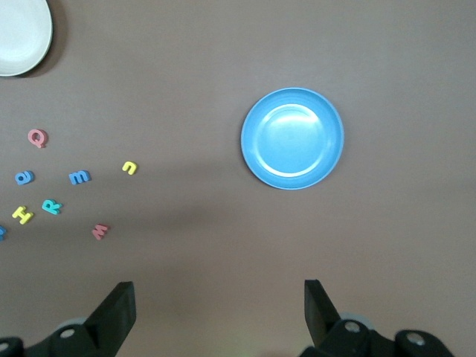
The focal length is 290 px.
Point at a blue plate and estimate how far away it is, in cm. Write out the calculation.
Pixel: (293, 130)
Endpoints: (241, 138), (343, 138)
Size in the image = 343 − 241 = 102 px
Actual size ≈ 19.8 cm
Distance from the camera = focal length × actual size ÷ size in the image = 290 × 19.8 ÷ 102 = 56.3 cm
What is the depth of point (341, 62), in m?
0.548
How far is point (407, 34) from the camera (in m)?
0.535
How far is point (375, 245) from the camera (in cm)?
61.8
